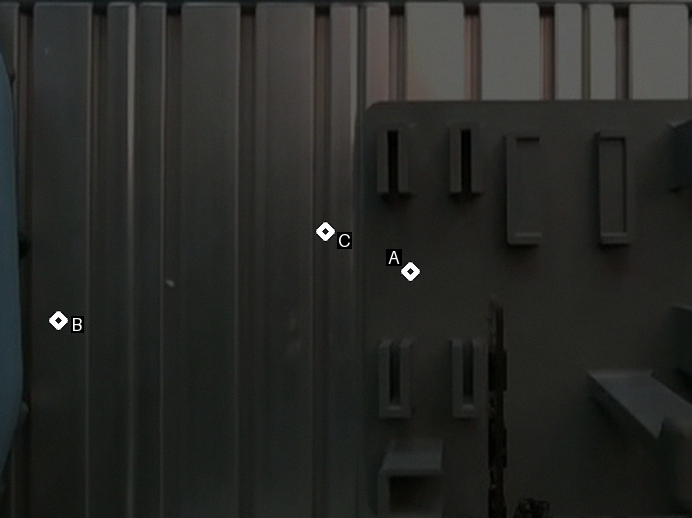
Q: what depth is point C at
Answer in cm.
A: 40.1 cm
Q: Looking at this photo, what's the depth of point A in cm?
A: 39.0 cm
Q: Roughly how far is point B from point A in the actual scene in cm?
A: 18.8 cm
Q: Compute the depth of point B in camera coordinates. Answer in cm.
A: 42.0 cm
